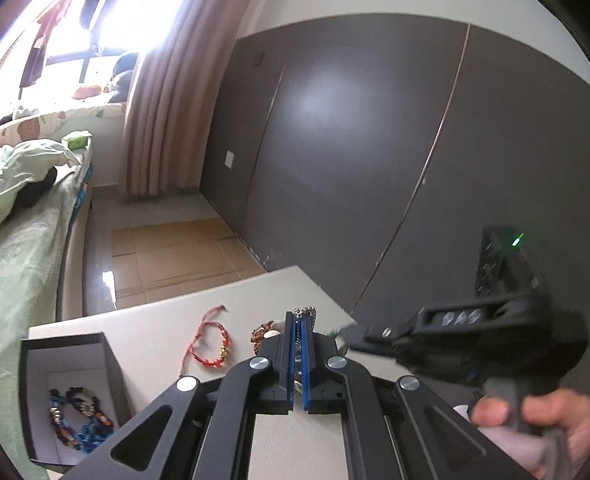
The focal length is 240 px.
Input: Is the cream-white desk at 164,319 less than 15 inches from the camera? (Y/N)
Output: Y
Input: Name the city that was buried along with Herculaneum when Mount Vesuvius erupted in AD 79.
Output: The city was Pompeii.
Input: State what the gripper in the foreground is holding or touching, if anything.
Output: Its fingertips are close together at some beaded jewelry, but it isn't clear whether they are gripping it.
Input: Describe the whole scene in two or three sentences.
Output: A black gripper reaches over a pale table holding a red bracelet, other beaded jewelry and a dark-sided open box with a colorful beaded piece inside. On the right, a hand holds another black device in front of large dark panels. Behind the table are a bed, a long curtain by a bright window and flat cardboard on the floor.
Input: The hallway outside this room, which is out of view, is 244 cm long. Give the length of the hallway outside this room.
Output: 244 cm
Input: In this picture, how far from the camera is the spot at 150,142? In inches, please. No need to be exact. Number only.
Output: 45
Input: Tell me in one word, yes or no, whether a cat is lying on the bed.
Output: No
